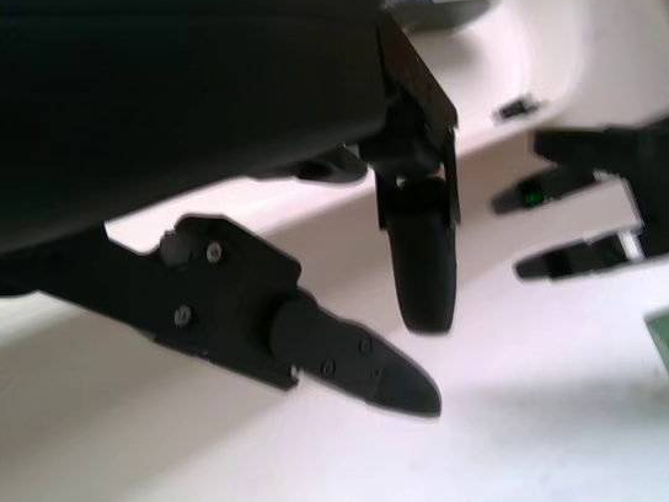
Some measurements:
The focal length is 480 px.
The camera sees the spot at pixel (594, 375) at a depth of 28.7 cm.
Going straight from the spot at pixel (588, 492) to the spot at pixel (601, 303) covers 18.8 cm.
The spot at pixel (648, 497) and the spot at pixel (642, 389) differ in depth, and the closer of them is the spot at pixel (648, 497).
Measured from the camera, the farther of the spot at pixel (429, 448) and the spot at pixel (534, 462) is the spot at pixel (429, 448).
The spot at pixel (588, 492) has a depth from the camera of 21.4 cm.
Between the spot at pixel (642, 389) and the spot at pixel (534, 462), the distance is 7.5 cm.
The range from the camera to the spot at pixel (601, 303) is 36.3 cm.
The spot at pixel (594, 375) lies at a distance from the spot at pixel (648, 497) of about 9.6 cm.
